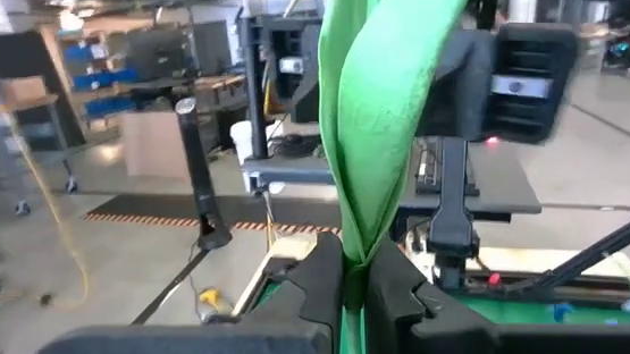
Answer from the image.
- From where the camera is, is the point at (208, 91) the more distant one compared to the point at (363, 253)? True or false?
= true
- Depth check: which is nearer the camera, the point at (464, 148) or the point at (196, 196)?
= point at (464, 148)
- Which of these is closer to the viewer: the point at (181, 49) or the point at (178, 5)?
= point at (181, 49)
- Give me the depth of the point at (216, 39). I need it in meters. Leave out the unit.
= 4.90
